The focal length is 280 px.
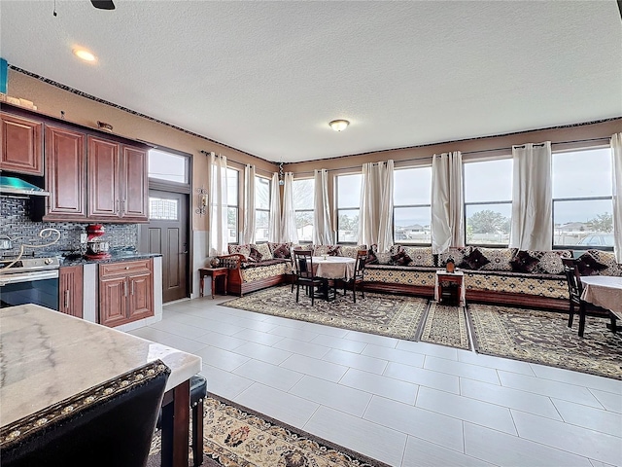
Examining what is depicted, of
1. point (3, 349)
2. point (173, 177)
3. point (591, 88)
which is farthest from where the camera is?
point (173, 177)

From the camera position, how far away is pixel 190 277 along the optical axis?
526cm

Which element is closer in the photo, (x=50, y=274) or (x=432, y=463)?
(x=432, y=463)

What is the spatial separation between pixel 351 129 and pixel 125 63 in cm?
336

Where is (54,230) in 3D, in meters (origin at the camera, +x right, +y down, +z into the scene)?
(-3.01, -0.04, 3.33)

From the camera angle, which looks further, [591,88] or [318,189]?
[318,189]

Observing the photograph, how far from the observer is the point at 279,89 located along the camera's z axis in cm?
354

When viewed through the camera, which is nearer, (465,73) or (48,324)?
(48,324)

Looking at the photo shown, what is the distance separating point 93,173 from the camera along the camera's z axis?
350cm

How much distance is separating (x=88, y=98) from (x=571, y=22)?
5.34m

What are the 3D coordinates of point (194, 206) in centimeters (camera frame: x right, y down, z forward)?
(-218, -50, 531)

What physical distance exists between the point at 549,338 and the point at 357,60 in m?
3.79

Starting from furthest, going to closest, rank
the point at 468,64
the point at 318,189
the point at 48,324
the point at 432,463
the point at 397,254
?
the point at 318,189 → the point at 397,254 → the point at 468,64 → the point at 432,463 → the point at 48,324

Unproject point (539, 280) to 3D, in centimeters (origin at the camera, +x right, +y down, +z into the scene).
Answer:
(369, 76, 456)

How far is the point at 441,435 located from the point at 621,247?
4.90 metres

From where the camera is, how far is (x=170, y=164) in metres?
4.97

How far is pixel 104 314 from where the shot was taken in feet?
11.0

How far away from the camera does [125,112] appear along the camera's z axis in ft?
13.7

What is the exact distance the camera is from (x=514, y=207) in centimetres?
518

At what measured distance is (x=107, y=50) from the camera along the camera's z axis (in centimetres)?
276

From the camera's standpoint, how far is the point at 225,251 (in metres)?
5.76

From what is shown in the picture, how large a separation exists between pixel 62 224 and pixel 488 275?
21.0 ft

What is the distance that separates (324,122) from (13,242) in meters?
4.25
